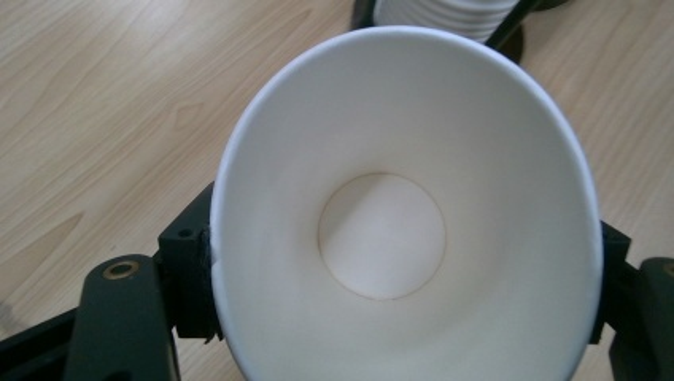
How far is point [442, 84] to point [108, 234]? Measure in cm.
Answer: 17.3
Tell me how far into the scene point [371, 21] sits, measured from the camera. Measure in cm.
Answer: 19.9
Under 20 cm from the camera, point [361, 286]?
Answer: Yes.
Is point [442, 84] more in the foreground than point [636, 134]?
Answer: Yes.
So how far is point [655, 127] from point [641, 229]? Measure in cm.
Answer: 6.9
